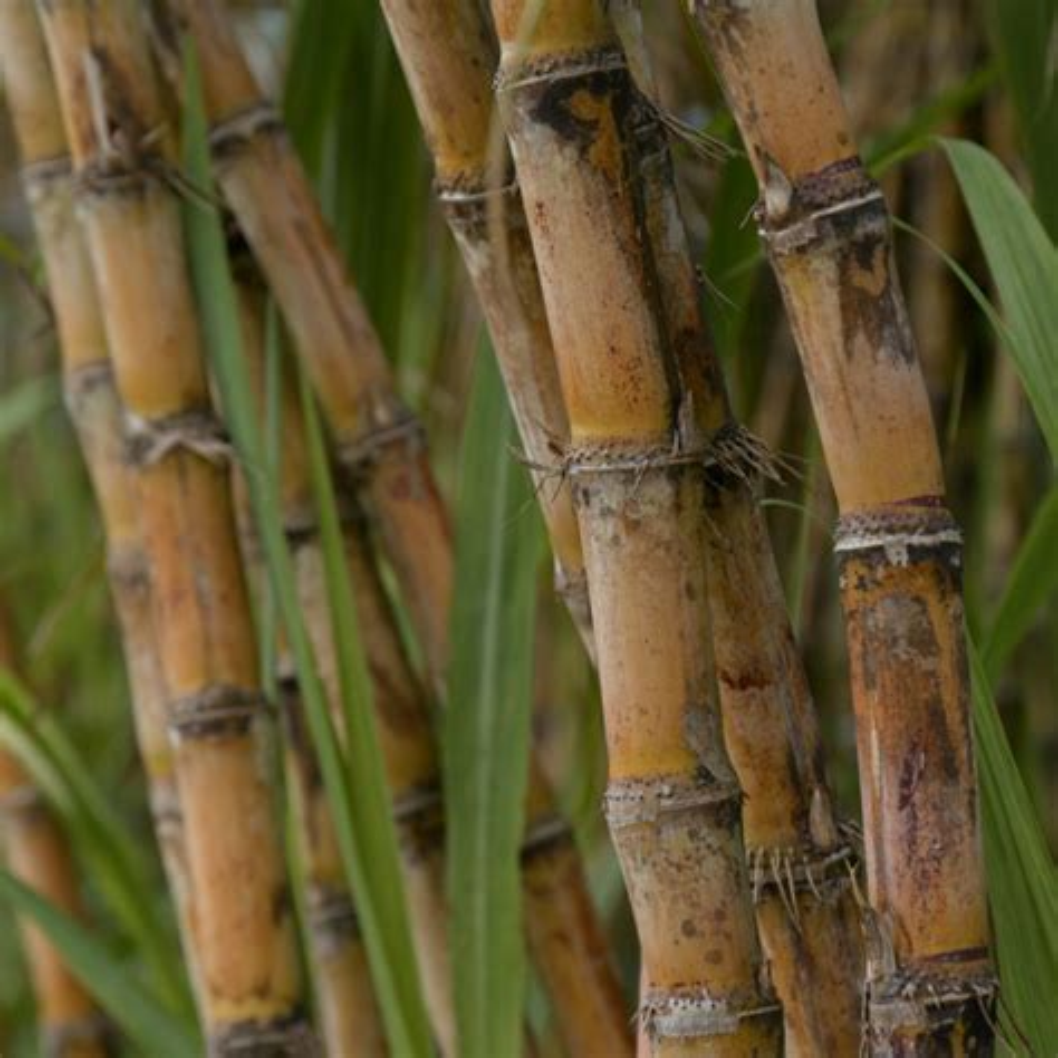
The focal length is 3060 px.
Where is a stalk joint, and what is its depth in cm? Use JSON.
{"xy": [699, 1014], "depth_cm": 86.2}
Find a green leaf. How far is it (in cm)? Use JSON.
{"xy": [362, 746], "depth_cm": 102.9}
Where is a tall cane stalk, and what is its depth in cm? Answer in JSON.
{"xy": [393, 728], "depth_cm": 110.6}
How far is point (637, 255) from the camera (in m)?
0.835
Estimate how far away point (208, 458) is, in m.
1.059
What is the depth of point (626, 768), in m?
0.859
